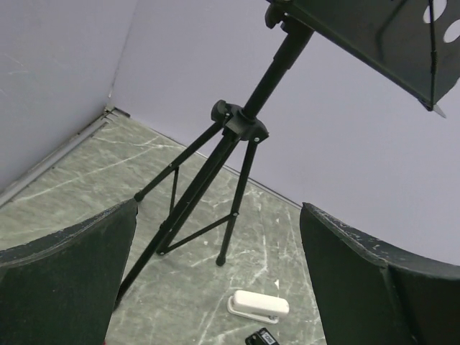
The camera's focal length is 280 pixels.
[request] Horizontally speaking, is the white stapler at (259, 307) right of the tool tip? Reply YES or NO.
[reply] YES.
[request] gripper pushed 1 inch where it points... still short of the white stapler at (259, 307)? Reply YES or NO.
[reply] YES.
